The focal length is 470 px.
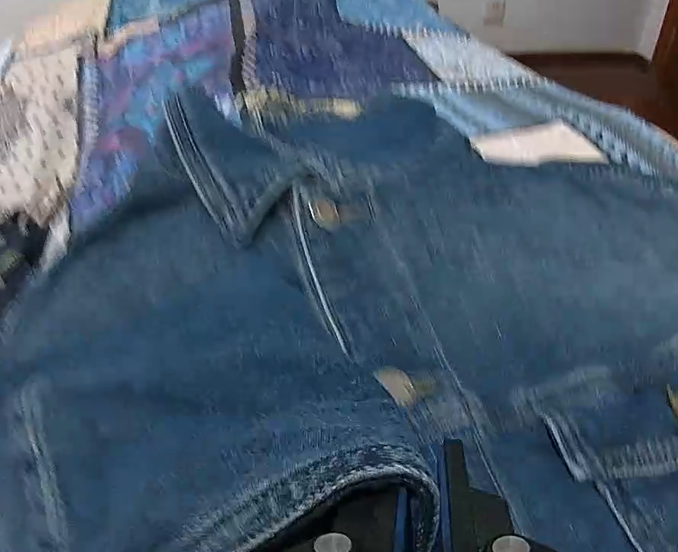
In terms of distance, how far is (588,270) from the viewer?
0.219 metres

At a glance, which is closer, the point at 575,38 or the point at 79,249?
the point at 79,249

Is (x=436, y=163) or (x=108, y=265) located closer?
(x=108, y=265)

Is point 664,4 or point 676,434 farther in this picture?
point 664,4

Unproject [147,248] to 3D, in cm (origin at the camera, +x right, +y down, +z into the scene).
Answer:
(-9.6, -1.6, 22.1)

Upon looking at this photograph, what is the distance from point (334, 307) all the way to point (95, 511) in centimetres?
12.5

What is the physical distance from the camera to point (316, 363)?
17.8cm

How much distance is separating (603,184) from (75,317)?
0.316 m

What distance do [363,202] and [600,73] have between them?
1973 mm

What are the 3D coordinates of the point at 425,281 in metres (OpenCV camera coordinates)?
(0.039, 0.002, 0.211)

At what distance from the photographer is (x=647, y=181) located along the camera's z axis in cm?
26.4

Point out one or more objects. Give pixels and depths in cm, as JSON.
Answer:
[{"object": "jacket", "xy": [466, 272], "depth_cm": 21.7}]

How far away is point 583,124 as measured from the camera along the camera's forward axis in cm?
34.0

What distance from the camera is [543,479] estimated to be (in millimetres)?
144

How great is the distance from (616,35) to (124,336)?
225.6cm

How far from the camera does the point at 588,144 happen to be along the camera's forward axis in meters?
0.316

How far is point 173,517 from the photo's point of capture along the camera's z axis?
11.7 centimetres

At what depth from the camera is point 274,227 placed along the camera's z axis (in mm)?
225
